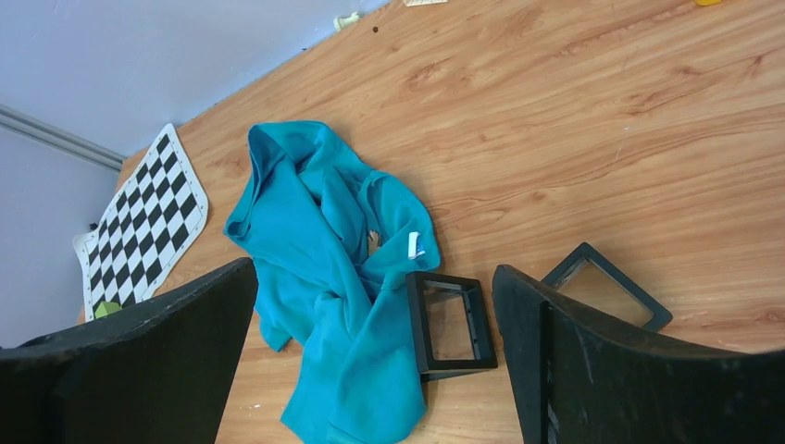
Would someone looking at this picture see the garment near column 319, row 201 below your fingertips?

no

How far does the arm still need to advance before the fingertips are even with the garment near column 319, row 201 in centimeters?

19.8

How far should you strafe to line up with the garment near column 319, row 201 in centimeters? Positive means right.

-6.6

